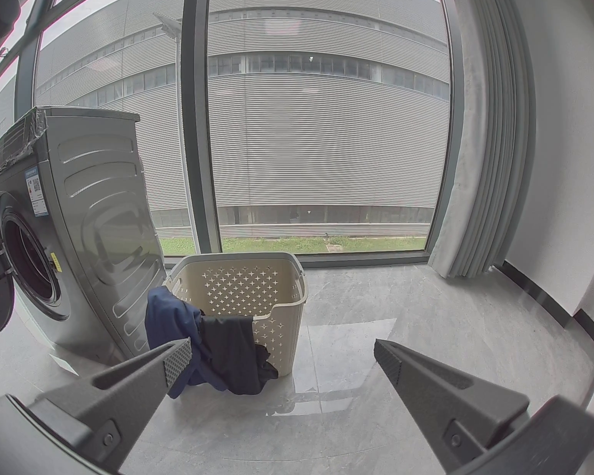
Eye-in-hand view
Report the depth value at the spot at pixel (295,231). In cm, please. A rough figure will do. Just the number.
119

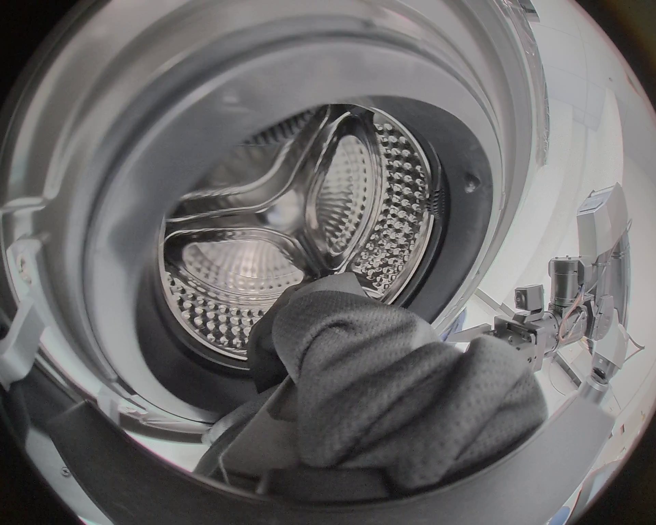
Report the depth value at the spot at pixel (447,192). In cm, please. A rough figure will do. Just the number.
15

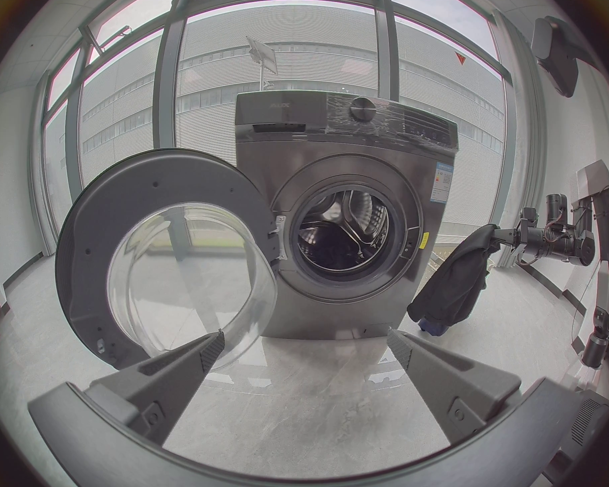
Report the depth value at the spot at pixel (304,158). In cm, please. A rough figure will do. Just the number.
38

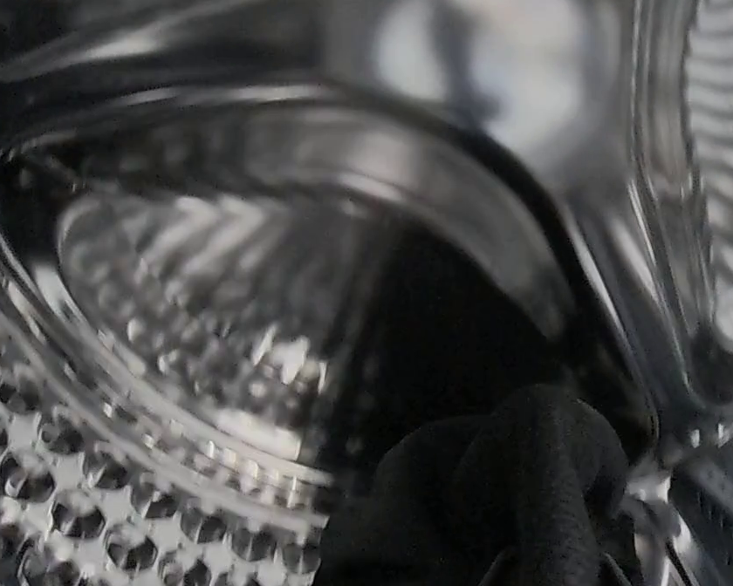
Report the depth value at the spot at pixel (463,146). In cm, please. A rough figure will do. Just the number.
16

